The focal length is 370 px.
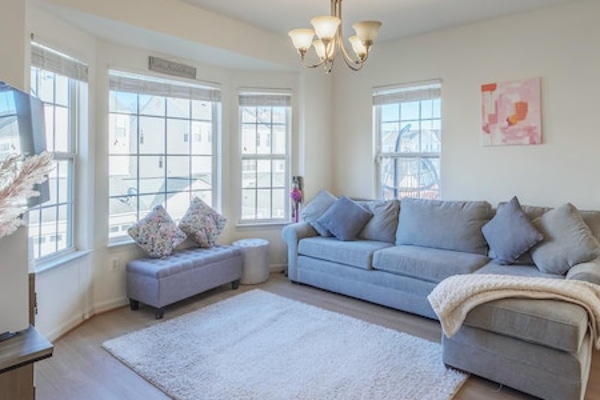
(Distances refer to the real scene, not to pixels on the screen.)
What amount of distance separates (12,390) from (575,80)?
13.9ft

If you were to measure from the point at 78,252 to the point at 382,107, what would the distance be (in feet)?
11.2

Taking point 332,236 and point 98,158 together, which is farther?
point 332,236

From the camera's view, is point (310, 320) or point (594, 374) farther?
point (310, 320)

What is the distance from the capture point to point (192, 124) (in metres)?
4.11

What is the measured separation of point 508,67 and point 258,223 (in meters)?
3.16

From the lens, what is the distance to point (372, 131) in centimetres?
437

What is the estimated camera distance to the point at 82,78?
10.3 feet

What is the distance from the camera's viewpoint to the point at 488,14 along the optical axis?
3235mm

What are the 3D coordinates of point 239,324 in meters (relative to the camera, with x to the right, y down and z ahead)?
(-0.47, 0.99, 3.11)

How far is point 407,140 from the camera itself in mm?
4161

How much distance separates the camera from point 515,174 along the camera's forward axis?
338 cm

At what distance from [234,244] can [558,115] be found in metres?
3.42

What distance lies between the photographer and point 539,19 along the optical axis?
10.2 feet

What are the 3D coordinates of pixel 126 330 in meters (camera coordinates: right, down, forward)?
(-1.36, 1.01, 3.12)

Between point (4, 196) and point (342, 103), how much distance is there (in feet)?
13.2

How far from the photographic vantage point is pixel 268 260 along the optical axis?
4317 millimetres

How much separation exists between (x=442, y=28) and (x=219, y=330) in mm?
3561

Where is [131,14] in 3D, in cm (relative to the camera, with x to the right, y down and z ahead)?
(-133, -148, 293)

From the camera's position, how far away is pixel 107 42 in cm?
334

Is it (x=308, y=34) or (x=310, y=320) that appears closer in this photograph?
(x=308, y=34)

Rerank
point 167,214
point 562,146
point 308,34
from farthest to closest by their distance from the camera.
point 167,214, point 562,146, point 308,34

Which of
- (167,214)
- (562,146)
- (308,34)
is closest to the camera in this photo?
(308,34)
